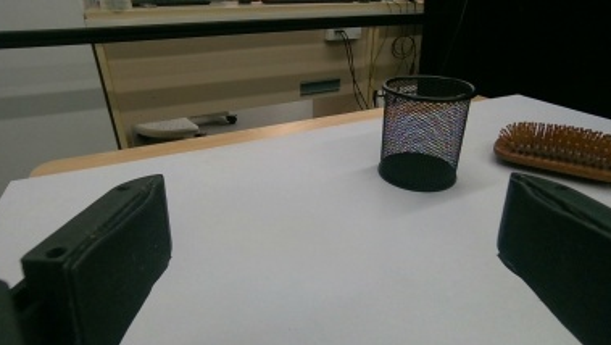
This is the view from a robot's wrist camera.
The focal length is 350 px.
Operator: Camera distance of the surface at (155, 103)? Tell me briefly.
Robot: It's about 1379 millimetres away.
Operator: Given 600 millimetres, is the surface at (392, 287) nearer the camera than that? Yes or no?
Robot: Yes
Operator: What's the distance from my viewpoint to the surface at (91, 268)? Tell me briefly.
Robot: It's 60 millimetres away.
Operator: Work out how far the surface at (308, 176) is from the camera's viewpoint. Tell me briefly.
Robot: Its depth is about 387 millimetres.
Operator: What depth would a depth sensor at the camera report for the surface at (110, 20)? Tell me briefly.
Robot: I'd estimate 1144 millimetres.
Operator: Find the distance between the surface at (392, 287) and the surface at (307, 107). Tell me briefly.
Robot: 2293 millimetres or so.
